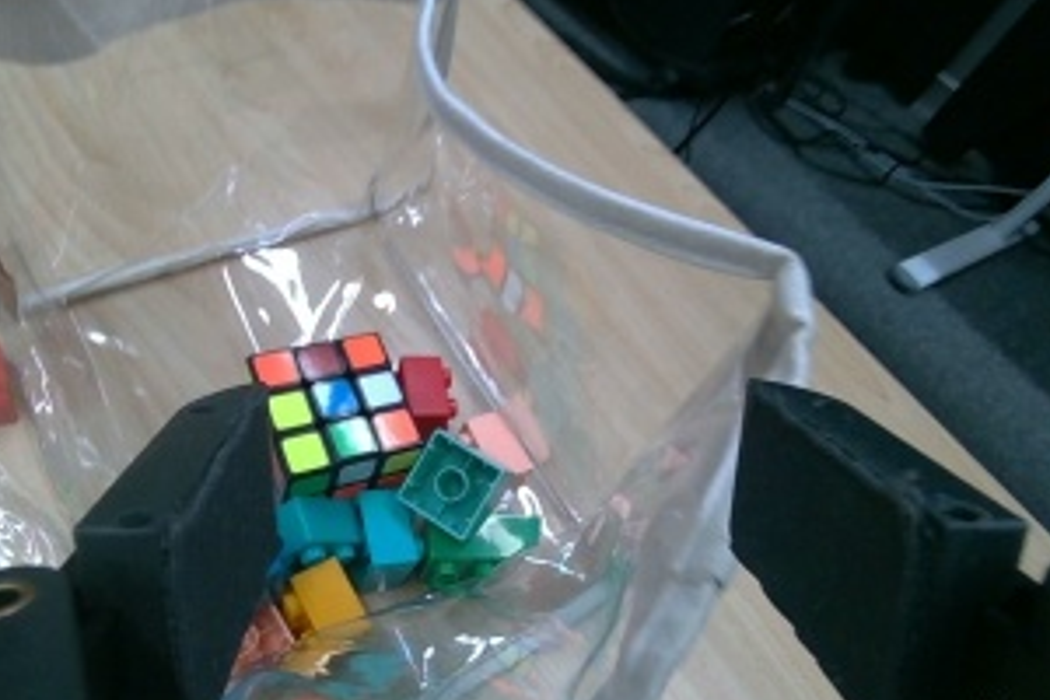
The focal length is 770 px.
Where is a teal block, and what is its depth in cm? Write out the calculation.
Position in the image: (453, 484)
Endpoints: (418, 464), (489, 509)
Size in the image = √((489 - 418)² + (509 - 464)²) = 84 px
Actual size ≈ 3.3 cm
Depth = focal length · actual size / size in the image = 770 · 3.3 / 84 = 30.2 cm
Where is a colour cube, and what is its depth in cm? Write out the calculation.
Position in the image: (344, 428)
Endpoints: (319, 343), (359, 489)
Size in the image = √((359 - 319)² + (489 - 343)²) = 151 px
Actual size ≈ 5.9 cm
Depth = focal length · actual size / size in the image = 770 · 5.9 / 151 = 30.1 cm
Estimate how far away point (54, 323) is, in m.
0.348
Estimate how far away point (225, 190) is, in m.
0.416
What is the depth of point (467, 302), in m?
0.411
